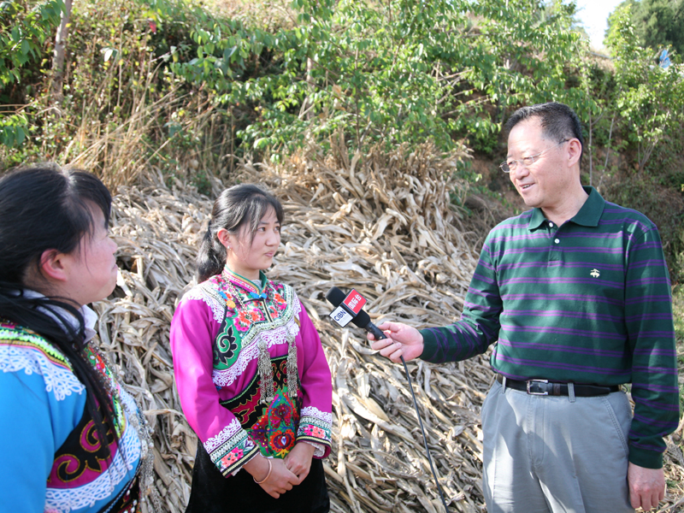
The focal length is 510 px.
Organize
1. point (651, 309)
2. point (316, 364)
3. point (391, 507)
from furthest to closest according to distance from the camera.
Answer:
1. point (391, 507)
2. point (316, 364)
3. point (651, 309)

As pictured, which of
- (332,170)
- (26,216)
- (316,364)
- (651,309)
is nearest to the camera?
(26,216)

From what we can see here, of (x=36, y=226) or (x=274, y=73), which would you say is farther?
(x=274, y=73)

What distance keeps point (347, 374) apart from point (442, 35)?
3.83 metres

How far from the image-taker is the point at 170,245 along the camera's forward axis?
4.39 metres

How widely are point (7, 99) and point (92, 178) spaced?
5.85 metres

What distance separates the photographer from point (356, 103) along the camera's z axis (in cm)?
572

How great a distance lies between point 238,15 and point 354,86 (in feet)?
8.29

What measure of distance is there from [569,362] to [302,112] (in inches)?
195

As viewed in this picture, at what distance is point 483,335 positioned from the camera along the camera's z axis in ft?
7.86

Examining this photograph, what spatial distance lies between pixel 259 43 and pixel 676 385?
4294mm

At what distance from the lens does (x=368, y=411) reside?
3288 mm

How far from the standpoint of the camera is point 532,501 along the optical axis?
82.7 inches

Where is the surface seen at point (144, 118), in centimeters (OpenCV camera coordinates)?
(-238, -167, 610)

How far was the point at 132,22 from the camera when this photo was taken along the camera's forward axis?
6558 mm

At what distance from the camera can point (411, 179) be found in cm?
574

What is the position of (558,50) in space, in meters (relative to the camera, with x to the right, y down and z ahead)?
(2.52, -2.40, 6.00)

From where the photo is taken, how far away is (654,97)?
894cm

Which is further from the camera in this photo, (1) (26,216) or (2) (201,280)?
(2) (201,280)

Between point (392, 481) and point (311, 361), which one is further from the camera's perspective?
point (392, 481)

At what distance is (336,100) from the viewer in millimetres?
5711

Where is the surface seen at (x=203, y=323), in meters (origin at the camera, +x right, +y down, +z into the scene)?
(-0.58, 0.28, 2.13)

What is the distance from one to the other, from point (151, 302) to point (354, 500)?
1936mm
